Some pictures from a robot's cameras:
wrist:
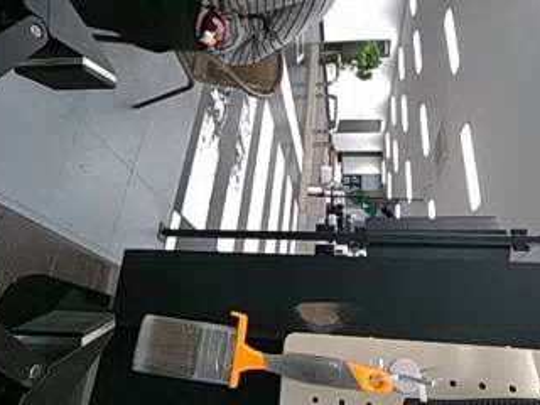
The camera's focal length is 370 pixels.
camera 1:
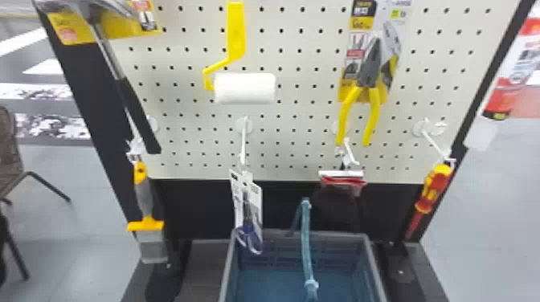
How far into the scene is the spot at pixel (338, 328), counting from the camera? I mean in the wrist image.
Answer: 467 mm
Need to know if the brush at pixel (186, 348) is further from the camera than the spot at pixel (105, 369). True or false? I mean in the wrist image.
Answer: false
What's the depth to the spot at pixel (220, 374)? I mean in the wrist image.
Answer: 381 mm
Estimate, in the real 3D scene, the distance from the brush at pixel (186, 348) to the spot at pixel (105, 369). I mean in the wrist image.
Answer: 223 mm
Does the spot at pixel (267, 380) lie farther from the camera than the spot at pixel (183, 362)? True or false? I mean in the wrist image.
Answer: true
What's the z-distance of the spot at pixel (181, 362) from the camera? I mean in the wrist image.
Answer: 378 mm
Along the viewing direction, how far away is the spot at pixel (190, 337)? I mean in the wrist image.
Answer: 384 mm
